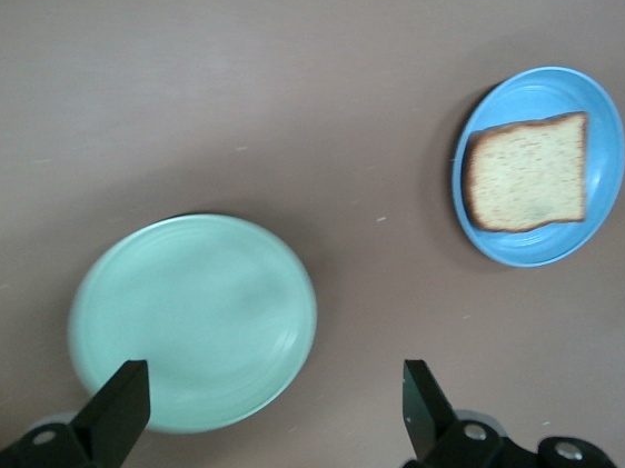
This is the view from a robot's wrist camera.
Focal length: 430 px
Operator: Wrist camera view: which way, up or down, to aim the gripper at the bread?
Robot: To point straight at the bread, the robot's hand shifts in its camera picture up.
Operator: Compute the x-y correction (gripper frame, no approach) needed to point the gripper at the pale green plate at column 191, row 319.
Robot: The sideways and vertical offset from the gripper's axis to the pale green plate at column 191, row 319 is 9.3 cm left and 6.1 cm down.
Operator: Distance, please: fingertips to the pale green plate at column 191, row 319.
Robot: The pale green plate sits 24.8 cm from the gripper's fingertips.
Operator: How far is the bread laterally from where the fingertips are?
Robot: Measured sideways from the fingers, the position of the bread is 23.6 cm right.
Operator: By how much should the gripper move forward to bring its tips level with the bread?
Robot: Ignoring sideways offset, the bread is ahead of the fingertips along the tool axis by 27.6 cm.
